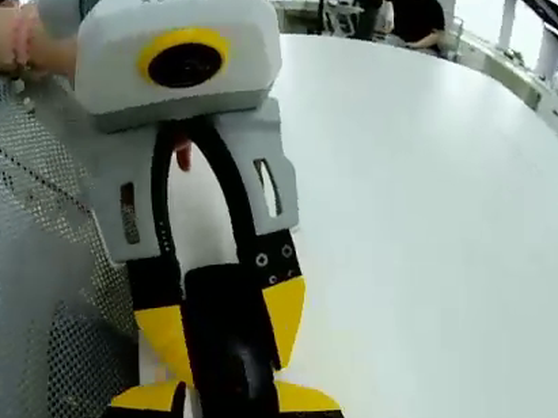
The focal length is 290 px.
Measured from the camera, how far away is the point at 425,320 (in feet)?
0.53

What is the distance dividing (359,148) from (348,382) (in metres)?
0.22

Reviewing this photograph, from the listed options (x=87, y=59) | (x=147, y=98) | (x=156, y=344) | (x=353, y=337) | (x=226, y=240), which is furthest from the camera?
(x=226, y=240)

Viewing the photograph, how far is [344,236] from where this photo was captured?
201 millimetres

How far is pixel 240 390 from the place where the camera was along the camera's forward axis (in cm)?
10.9

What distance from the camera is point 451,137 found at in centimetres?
33.7

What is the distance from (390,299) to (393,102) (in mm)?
318

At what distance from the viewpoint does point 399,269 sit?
186 mm

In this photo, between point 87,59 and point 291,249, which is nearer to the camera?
point 87,59

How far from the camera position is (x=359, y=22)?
1.80 metres

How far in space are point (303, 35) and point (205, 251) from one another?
2.214 ft

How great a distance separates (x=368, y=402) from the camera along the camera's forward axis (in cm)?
12.5

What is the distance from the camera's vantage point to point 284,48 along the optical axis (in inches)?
20.90

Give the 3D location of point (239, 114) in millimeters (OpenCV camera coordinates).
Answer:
(-17, -44, 126)

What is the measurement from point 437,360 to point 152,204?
186 millimetres

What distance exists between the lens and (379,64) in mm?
527

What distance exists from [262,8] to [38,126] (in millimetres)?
177

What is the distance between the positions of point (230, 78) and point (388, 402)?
0.17 m

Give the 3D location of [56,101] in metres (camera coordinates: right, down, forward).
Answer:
(-0.160, -0.089, 0.156)

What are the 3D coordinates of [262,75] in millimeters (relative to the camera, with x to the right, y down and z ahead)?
(-4, -49, 98)

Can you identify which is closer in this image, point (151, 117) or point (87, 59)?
point (87, 59)

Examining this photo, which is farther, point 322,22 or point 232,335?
point 322,22

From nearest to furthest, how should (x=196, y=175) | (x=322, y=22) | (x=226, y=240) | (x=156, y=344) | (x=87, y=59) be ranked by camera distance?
(x=87, y=59), (x=156, y=344), (x=226, y=240), (x=196, y=175), (x=322, y=22)
